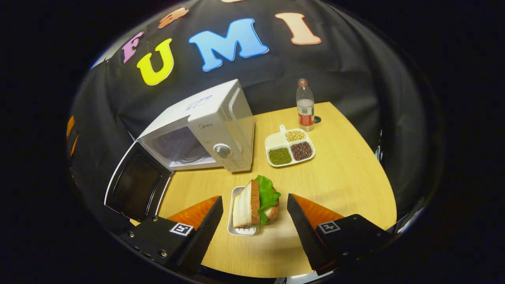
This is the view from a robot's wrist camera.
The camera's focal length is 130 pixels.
> I'd like to know the width of the divided bean dish. Roughly is fine.
Approx. 16 cm
> Camera-wise, the small white tray or the sandwich, which is closer?
The sandwich
> How much distance lies between the small white tray near (240, 230) and the divided bean dish near (289, 148), point to point? Roughly is fine.
Approx. 31 cm
> From where the camera stands, is the bare tabletop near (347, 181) or the divided bean dish closer?
The bare tabletop
